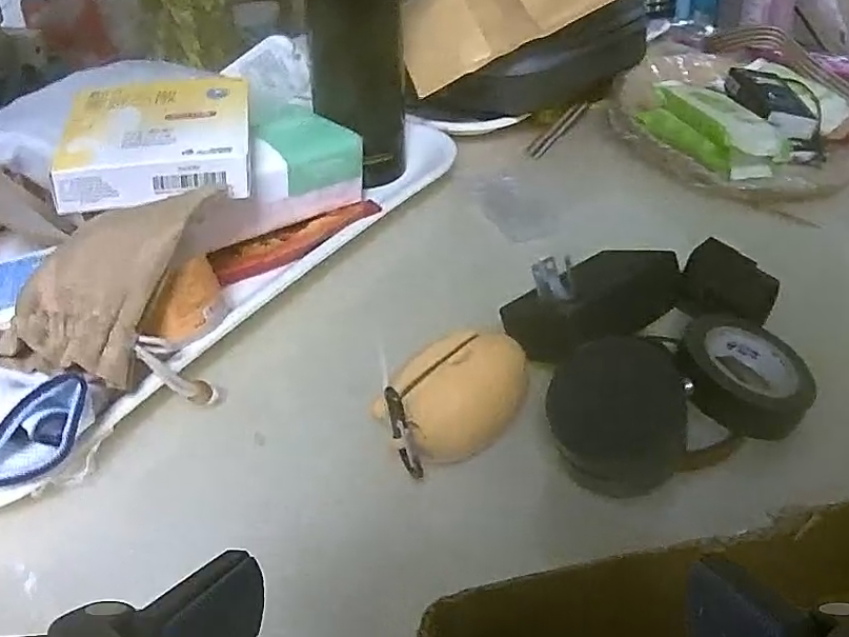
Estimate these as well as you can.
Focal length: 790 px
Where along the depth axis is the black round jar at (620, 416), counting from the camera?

307 mm

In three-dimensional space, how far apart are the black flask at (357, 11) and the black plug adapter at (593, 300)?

252 mm

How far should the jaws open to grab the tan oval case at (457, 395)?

68 mm

